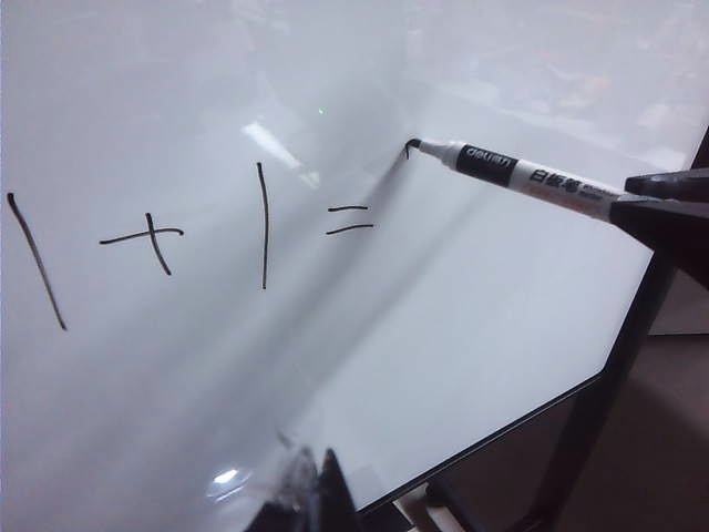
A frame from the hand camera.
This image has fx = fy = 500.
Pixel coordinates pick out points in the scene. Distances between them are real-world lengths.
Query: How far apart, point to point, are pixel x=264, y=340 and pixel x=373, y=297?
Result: roughly 7 cm
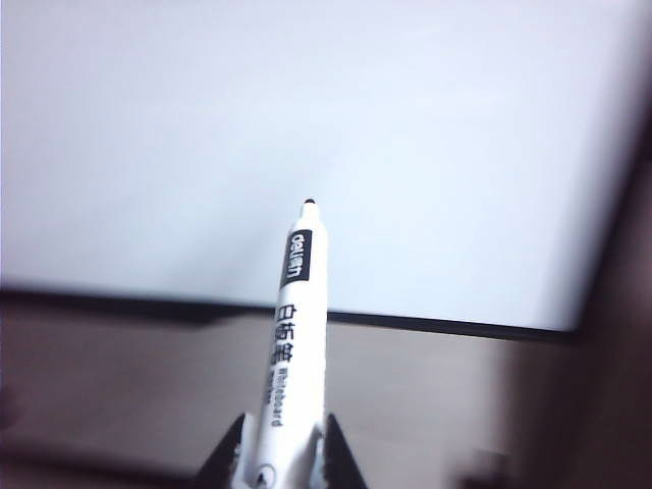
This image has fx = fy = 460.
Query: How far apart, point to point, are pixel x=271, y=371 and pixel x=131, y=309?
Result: roughly 45 cm
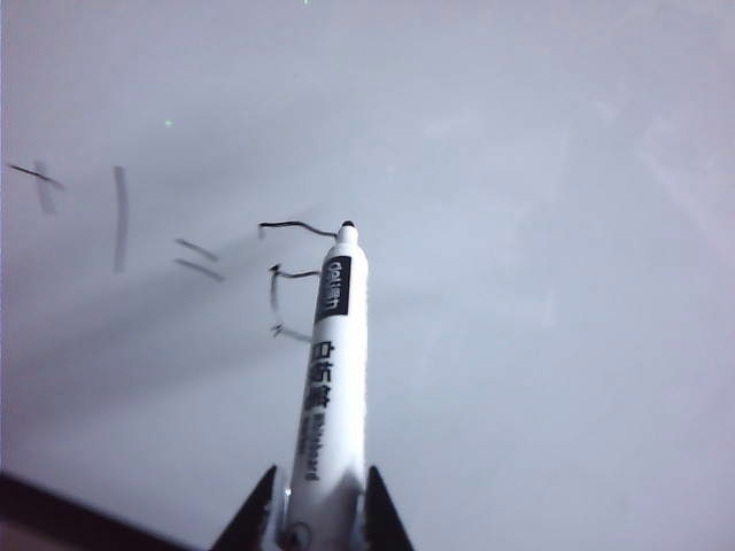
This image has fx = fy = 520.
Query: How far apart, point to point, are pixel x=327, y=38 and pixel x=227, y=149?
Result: roughly 8 cm
